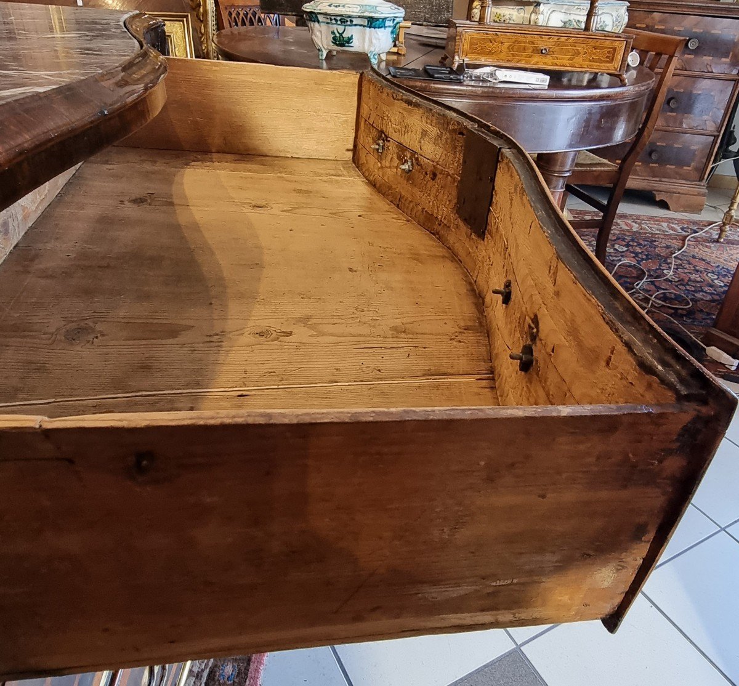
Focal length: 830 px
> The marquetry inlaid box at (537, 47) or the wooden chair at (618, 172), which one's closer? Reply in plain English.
The marquetry inlaid box is nearer.
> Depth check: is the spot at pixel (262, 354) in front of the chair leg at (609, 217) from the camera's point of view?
Yes
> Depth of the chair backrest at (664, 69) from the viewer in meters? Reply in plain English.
The camera is 2.43m from the chair backrest at (664, 69).
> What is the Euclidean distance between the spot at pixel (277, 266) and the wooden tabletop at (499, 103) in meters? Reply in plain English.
Close to 0.82m.
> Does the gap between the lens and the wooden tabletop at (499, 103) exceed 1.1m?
Yes
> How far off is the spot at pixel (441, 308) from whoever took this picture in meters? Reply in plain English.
The depth is 1.32m.
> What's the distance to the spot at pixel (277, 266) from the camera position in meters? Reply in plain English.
Somewhere near 1.34m.
